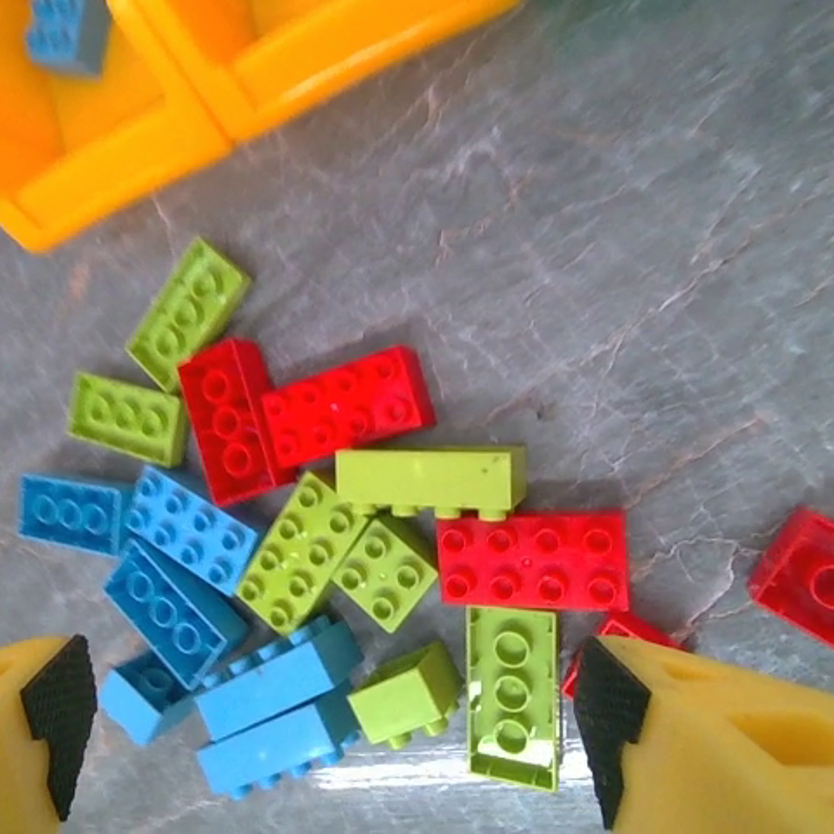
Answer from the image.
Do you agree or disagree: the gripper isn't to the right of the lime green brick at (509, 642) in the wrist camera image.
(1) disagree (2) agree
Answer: 2
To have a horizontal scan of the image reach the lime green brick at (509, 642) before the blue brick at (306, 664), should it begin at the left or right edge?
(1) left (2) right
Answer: 2
